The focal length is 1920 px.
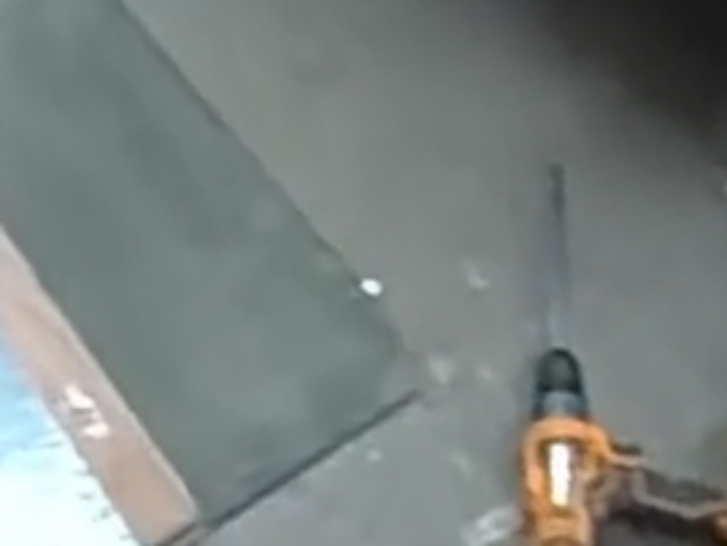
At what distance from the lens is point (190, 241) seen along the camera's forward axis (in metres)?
1.661

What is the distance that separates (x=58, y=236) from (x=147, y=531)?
0.972 ft

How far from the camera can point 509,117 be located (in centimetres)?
179.8

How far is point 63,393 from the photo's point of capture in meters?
1.555

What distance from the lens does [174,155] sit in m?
1.706

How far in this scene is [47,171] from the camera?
1.696m

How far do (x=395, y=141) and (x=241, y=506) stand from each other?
16.87 inches

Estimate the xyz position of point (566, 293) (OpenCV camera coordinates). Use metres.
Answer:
(0.174, 0.018, 1.682)

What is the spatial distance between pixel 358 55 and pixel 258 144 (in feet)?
0.438

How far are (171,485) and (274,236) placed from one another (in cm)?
26.1

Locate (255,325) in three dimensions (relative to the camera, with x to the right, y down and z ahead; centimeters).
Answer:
(-9.2, 4.5, 162.8)

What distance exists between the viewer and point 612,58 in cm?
182.2

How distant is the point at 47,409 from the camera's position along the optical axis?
5.064 ft

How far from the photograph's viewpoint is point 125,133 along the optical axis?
1.725 metres

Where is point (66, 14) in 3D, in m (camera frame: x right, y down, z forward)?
(-0.282, -0.245, 1.806)

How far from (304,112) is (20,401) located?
1.468 ft

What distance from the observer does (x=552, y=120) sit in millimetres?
1796

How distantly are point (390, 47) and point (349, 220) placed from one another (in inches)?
7.65
